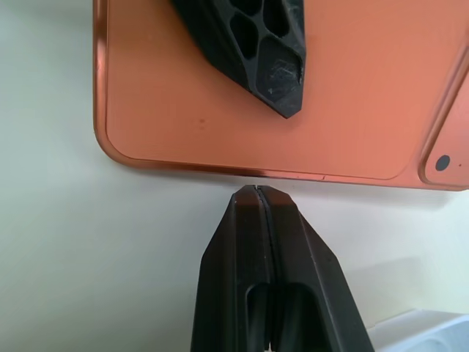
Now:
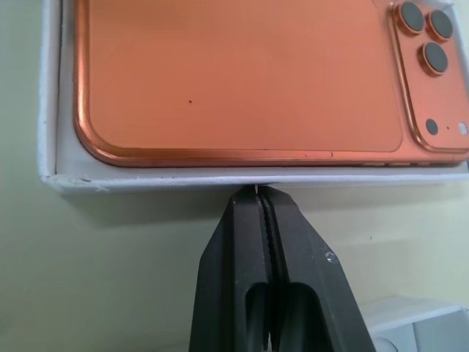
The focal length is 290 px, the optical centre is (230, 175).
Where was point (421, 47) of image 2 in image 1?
out of view
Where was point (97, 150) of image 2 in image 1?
moved
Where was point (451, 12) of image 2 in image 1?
out of view
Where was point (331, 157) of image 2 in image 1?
moved
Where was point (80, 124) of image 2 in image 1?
moved
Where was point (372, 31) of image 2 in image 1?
out of view
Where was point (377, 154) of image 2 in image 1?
moved
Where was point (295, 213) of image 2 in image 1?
on the gripper
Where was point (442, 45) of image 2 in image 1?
out of view
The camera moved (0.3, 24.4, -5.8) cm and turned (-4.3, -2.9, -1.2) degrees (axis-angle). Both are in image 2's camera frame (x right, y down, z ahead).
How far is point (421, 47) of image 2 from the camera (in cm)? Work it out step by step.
In image 1: out of view, so can't triangulate
Estimated depth ≈ 13.1 cm
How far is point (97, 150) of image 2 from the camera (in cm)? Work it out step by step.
In image 1: it moved, so can't triangulate
Estimated depth ≈ 7.5 cm
